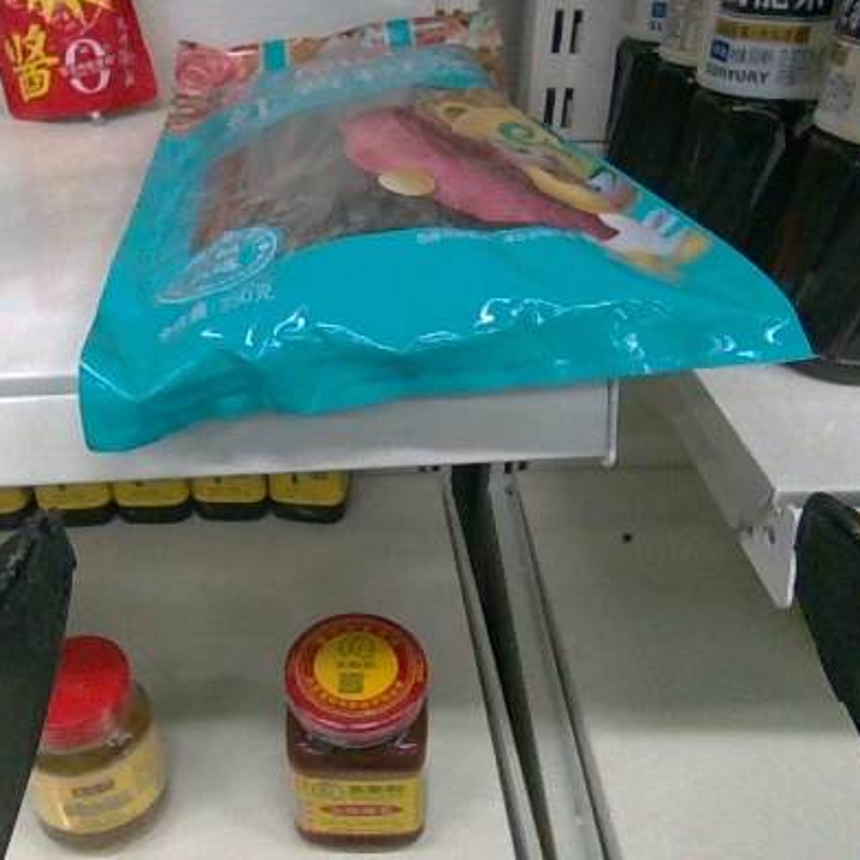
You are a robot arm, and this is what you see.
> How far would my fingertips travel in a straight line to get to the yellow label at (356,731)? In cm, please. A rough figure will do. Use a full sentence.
The gap between the jaw tips and the yellow label at (356,731) is about 35 centimeters.
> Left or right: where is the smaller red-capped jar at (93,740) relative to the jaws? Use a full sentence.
Relative to the gripper, the smaller red-capped jar at (93,740) is on the left.
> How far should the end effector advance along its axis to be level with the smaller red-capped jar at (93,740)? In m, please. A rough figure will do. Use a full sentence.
The remaining forward travel before the fingers are even with the smaller red-capped jar at (93,740) is 0.20 meters.
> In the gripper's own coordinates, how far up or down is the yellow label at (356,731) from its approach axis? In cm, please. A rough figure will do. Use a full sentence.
The up/down offset of the yellow label at (356,731) from the tool axis, in the gripper's frame, is 29 centimeters down.
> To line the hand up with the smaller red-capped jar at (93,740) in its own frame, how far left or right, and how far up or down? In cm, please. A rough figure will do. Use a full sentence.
Aligning the claw with the smaller red-capped jar at (93,740) in the end effector's frame takes 13 centimeters to the left and 30 centimeters down.
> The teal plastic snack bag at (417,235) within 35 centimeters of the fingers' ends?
Yep.
